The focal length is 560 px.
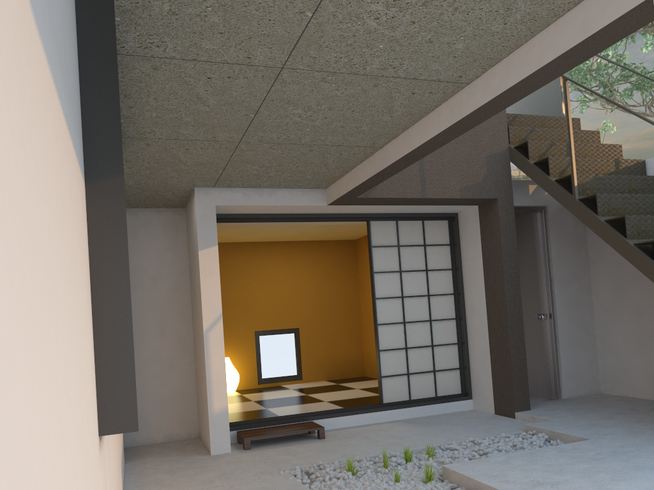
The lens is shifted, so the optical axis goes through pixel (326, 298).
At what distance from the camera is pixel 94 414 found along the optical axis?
1.44 meters

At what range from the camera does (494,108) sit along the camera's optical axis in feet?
9.37

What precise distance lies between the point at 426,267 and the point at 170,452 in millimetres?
3037

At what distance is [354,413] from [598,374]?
2.65 metres

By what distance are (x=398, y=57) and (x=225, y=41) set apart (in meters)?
0.77

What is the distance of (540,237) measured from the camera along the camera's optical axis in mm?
5866

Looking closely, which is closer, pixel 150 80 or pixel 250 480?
pixel 150 80

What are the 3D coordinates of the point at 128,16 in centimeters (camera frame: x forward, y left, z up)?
(205, 72, 103)

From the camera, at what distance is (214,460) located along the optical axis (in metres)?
4.35

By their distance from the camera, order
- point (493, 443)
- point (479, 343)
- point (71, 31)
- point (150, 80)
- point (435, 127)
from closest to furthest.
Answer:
point (71, 31) → point (150, 80) → point (435, 127) → point (493, 443) → point (479, 343)

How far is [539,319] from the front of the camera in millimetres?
5821

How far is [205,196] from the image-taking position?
466 cm

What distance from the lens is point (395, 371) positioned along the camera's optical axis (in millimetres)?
5646

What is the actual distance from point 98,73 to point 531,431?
4.08m

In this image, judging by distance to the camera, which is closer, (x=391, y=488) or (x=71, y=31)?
(x=71, y=31)

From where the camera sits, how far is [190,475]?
13.1 ft

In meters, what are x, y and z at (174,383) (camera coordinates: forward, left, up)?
(5.28, 1.43, -0.80)

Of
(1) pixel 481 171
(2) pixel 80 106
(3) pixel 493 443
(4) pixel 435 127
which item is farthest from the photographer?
(1) pixel 481 171

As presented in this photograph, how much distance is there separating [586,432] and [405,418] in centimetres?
179

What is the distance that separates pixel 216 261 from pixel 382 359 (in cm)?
197

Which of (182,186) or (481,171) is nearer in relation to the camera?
(182,186)

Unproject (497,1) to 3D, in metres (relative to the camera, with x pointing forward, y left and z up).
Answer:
(2.12, -0.64, 1.12)

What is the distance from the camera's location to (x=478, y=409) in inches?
225
